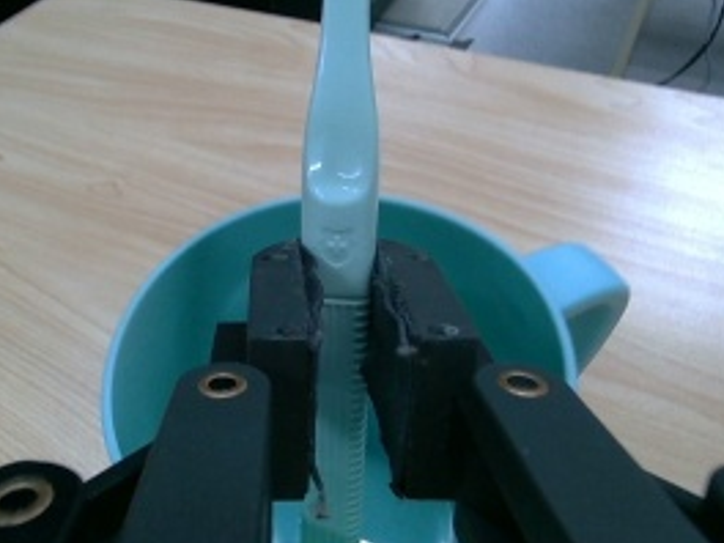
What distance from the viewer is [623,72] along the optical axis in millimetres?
1465

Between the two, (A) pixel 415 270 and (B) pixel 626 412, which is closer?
(A) pixel 415 270

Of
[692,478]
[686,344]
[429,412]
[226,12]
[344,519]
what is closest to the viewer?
[429,412]

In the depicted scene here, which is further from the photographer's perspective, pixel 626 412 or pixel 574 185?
pixel 574 185

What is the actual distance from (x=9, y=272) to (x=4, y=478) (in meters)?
0.241

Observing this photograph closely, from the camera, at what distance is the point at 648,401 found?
0.710 ft

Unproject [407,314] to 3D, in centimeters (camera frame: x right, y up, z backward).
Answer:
(0.6, -0.6, -8.4)

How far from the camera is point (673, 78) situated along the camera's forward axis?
4.898 feet

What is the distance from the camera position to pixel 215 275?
13.4cm

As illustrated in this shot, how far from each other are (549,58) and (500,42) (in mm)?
142

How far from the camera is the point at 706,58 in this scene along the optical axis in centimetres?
155.2

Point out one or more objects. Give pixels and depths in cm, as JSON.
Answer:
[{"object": "toothbrush", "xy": [341, 154], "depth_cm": 9.2}, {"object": "mug", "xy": [179, 303], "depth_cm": 13.5}]

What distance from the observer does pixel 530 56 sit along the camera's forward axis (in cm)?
157.5

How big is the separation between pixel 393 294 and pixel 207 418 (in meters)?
0.036

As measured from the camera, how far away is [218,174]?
0.303m

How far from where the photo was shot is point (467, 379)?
79 mm

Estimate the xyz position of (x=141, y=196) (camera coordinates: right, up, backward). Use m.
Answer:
(-0.113, 0.039, -0.293)

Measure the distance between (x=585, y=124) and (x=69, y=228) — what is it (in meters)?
0.265
